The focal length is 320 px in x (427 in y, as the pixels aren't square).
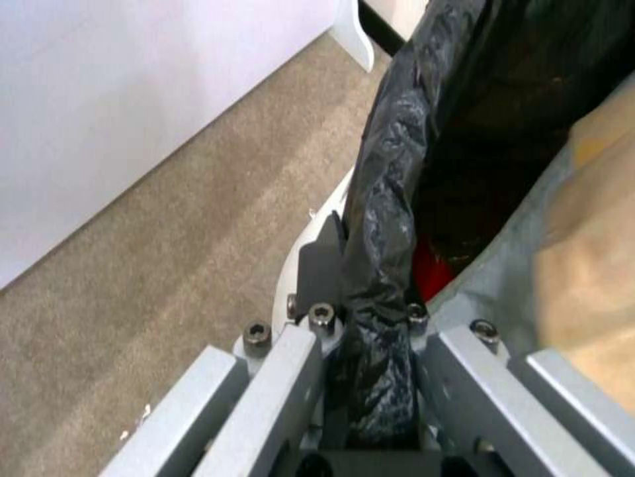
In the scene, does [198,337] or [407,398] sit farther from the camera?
[198,337]

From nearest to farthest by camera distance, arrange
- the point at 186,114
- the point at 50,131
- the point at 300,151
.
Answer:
1. the point at 50,131
2. the point at 186,114
3. the point at 300,151

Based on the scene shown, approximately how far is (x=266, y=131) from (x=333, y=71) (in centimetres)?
25.1

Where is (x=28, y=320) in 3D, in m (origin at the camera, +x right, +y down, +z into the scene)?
(-0.350, 0.078, 0.390)

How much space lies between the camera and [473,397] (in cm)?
6.9

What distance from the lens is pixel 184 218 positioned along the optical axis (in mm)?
511

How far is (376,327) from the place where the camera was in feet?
0.277

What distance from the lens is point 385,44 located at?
2.908 ft

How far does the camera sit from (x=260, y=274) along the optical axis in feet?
1.706

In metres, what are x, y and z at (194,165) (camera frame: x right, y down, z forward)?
(-0.209, -0.090, 0.556)

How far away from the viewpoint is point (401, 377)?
0.081 m

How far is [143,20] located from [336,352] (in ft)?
1.290

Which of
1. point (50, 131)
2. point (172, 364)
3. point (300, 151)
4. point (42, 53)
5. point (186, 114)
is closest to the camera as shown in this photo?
point (42, 53)

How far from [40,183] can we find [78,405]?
19.7 cm

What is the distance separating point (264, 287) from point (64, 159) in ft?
0.930

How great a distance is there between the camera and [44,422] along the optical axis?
35.9 centimetres

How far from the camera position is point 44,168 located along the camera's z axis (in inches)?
14.41

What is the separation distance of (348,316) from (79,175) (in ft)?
1.478

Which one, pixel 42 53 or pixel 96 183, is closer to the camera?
pixel 42 53

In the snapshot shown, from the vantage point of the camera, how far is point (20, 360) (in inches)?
14.71

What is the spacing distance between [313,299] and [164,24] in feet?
1.290

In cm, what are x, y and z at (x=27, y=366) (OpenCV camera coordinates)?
(-33.6, 11.5, 37.4)

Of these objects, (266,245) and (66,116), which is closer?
(66,116)
